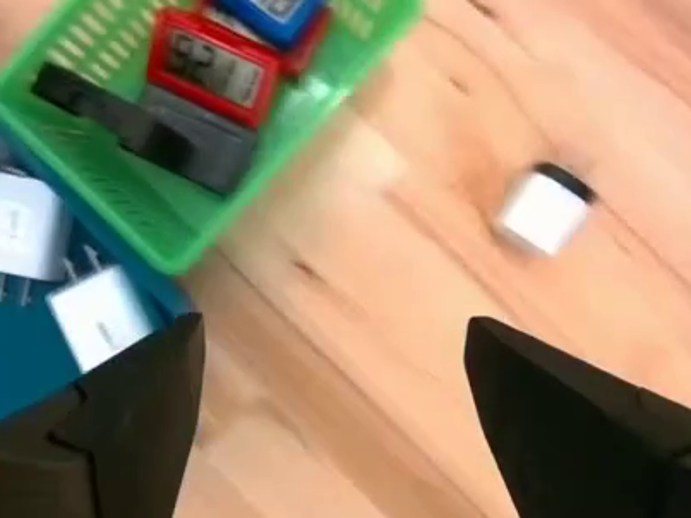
Input: Is the white cube adapter seen at (x=549, y=199) left or right of the robot hand?
Output: right
Input: Compute the distance along the gripper's forward axis from the finger tips to the white cube adapter seen at (x=549, y=199). (Unit: cm) Round it. Just the number.
Output: 14
